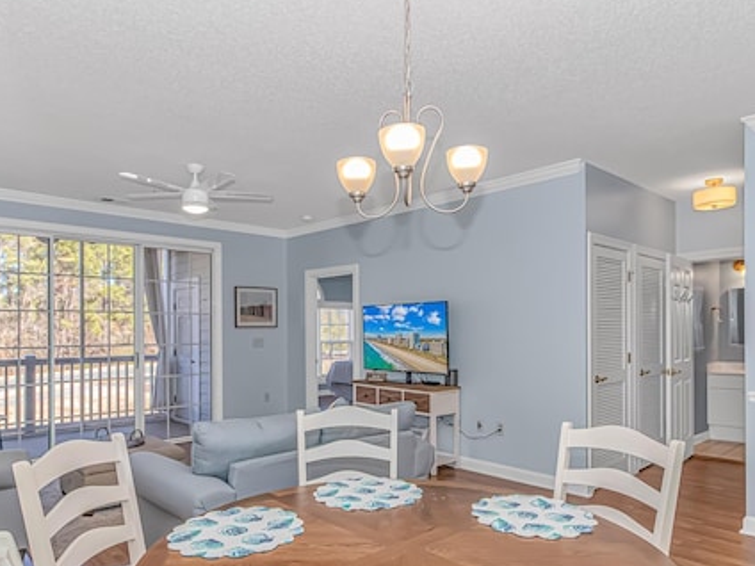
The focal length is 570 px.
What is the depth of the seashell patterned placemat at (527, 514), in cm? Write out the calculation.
Edge pixels: (471, 510), (597, 523)
Real span ≈ 36.2 cm
Apparent span = √((597 - 471)² + (523 - 510)²) = 127 px
Distance = focal length · real span / apparent span = 570 · 36.2 / 127 = 162.5 cm
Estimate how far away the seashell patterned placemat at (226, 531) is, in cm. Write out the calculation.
Edge pixels: (167, 546), (300, 518)
Real span ≈ 35.9 cm
Apparent span = √((300 - 167)² + (546 - 518)²) = 136 px
Distance = focal length · real span / apparent span = 570 · 35.9 / 136 = 150.5 cm
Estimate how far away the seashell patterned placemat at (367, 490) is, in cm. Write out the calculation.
Edge pixels: (313, 492), (422, 495)
Real span ≈ 35.4 cm
Apparent span = √((422 - 313)² + (495 - 492)²) = 109 px
Distance = focal length · real span / apparent span = 570 · 35.4 / 109 = 185.1 cm
